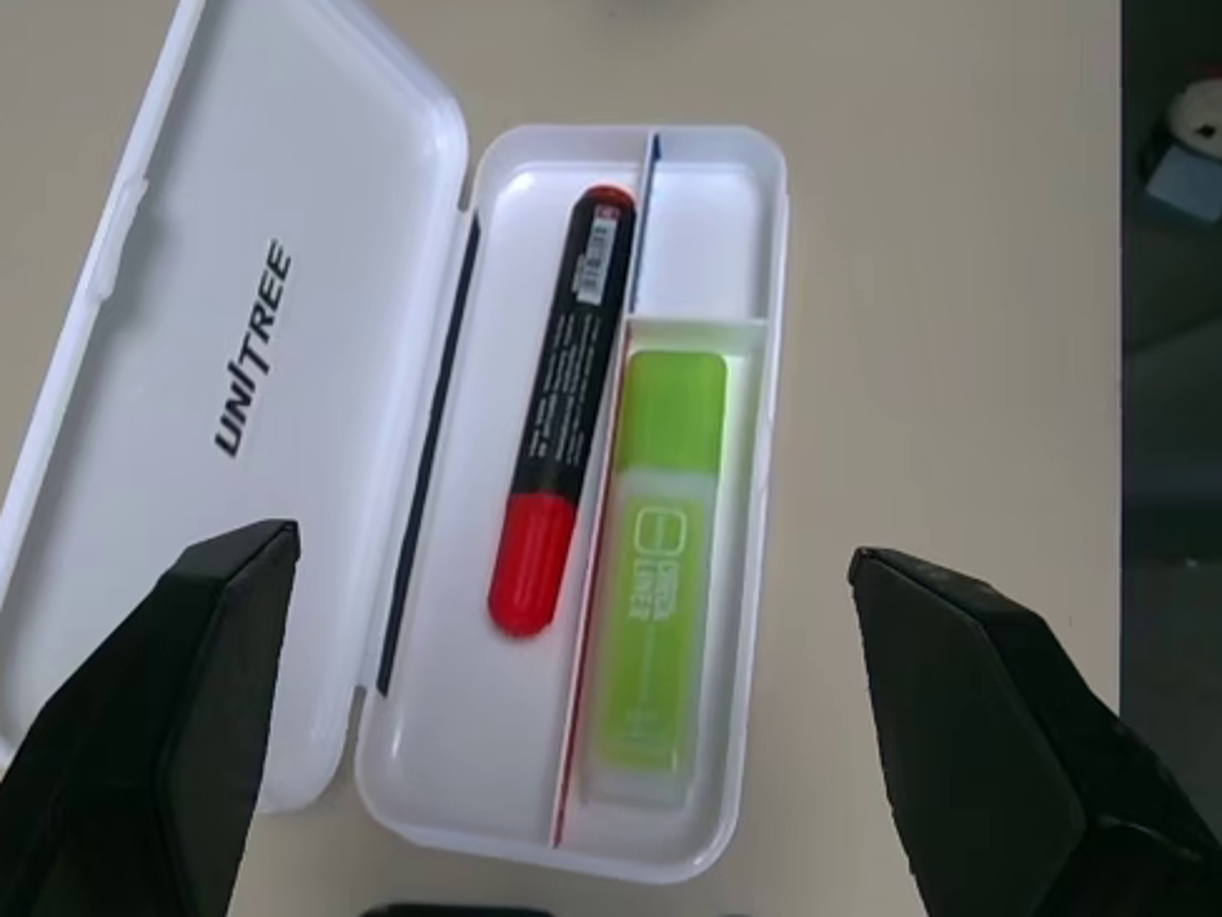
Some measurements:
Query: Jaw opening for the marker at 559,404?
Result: Something like 1.8 cm.
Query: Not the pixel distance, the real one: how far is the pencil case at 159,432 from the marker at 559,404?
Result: Approximately 9.7 cm.
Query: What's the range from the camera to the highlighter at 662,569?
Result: Depth: 23.3 cm.
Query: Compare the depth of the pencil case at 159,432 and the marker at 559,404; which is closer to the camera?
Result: Should be the pencil case.
